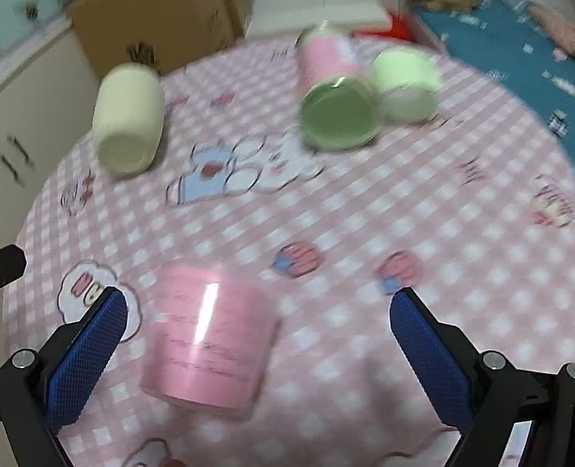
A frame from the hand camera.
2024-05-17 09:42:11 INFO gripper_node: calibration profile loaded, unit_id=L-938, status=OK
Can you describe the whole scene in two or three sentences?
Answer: Several pastel cup-like objects are spread out on a pale pink surface with a repeating printed pattern. Dark gripper fingers reach in from the sides at the bottom of the view, near one of these objects.
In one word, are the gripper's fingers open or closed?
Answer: Open
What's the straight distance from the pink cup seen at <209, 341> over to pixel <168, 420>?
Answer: That's roughly 0.077 metres.
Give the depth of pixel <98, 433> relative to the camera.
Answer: 0.163 metres from the camera.
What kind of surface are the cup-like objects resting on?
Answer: A pale pink patterned surface
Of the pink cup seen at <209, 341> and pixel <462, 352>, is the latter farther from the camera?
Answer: No.
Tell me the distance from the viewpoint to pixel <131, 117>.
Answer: 0.261 metres, roughly.
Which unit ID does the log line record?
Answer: L-938
